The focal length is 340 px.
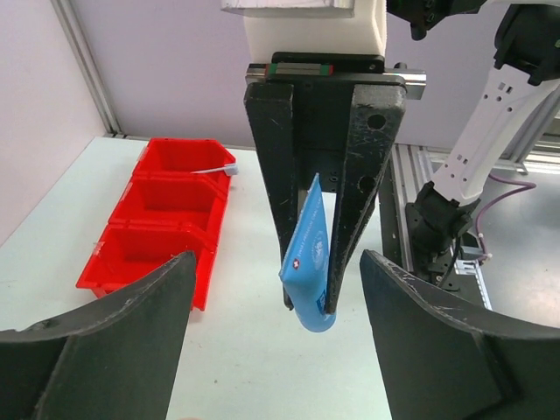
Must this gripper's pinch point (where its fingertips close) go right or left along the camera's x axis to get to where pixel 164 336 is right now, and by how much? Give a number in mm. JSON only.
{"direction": "left", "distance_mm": 36}

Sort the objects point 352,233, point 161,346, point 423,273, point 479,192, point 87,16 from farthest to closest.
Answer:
point 87,16 > point 423,273 > point 479,192 > point 352,233 > point 161,346

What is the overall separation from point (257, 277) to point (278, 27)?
1.594 ft

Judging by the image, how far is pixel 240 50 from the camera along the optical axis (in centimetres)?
73.3

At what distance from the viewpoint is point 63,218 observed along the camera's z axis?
2.219 ft

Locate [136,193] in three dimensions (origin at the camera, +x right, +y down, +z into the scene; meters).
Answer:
(-0.276, -0.036, 0.641)

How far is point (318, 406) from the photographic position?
45.6 centimetres

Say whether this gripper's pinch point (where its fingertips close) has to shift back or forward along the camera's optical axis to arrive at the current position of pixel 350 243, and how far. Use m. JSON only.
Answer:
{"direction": "forward", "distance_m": 0.030}

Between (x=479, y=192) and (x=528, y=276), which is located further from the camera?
(x=528, y=276)

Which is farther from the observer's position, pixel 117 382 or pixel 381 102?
pixel 381 102

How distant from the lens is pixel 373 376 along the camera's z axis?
483mm

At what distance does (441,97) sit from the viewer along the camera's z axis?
0.75 metres

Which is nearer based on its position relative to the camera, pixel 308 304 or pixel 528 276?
pixel 308 304

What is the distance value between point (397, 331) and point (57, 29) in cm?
88.7

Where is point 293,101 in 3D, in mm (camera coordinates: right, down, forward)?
(5, -50, 152)

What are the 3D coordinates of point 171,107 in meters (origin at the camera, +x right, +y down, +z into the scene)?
(-0.281, -0.265, 0.854)

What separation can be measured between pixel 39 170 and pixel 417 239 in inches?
30.10

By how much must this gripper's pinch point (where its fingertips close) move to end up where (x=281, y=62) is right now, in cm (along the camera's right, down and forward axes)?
(0.1, -8.6, 0.6)

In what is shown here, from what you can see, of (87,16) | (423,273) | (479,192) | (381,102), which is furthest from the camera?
(87,16)

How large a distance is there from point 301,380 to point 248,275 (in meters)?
0.19

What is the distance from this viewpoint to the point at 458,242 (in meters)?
0.60

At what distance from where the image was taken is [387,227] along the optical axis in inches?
26.43

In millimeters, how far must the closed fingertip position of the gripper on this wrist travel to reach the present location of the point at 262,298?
434

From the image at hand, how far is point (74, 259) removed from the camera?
611mm

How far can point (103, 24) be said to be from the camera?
28.49 inches

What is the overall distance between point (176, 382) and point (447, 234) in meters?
0.48

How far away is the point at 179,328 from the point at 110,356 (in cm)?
5.1
